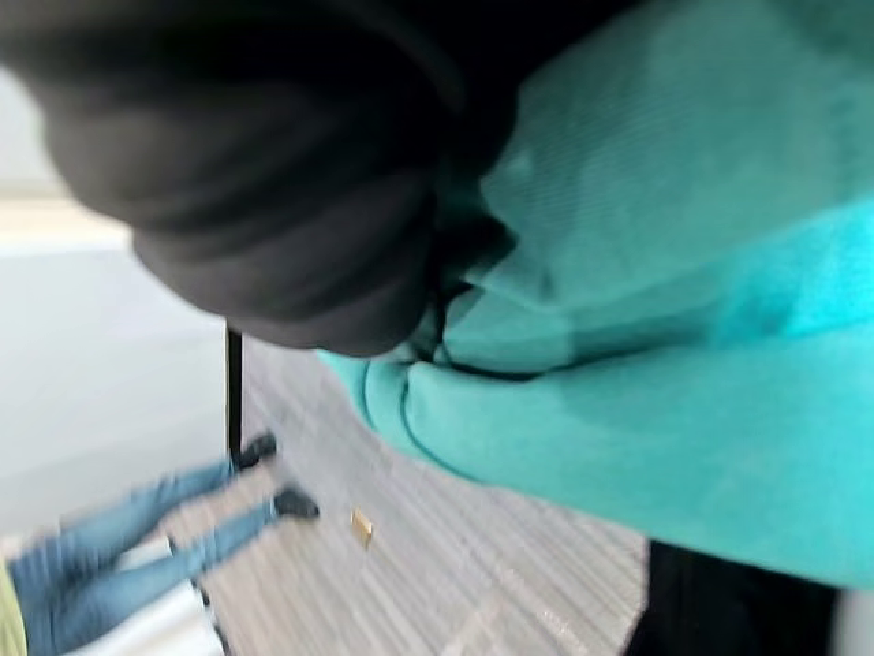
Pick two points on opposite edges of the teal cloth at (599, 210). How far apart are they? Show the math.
Physical size ~ 8.4 cm
Endpoints: (599, 34), (599, 514)
Size in the image = 514 - 34 = 480 px
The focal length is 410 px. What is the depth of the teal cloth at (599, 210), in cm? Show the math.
Depth = focal length * physical size / size in the image = 410 * 8.4 / 480 = 7.2 cm
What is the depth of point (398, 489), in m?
1.125
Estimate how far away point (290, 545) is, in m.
1.450
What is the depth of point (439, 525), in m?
1.040
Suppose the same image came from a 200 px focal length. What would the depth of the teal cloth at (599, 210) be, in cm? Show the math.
Depth = focal length * physical size / size in the image = 200 * 8.4 / 480 = 3.5 cm
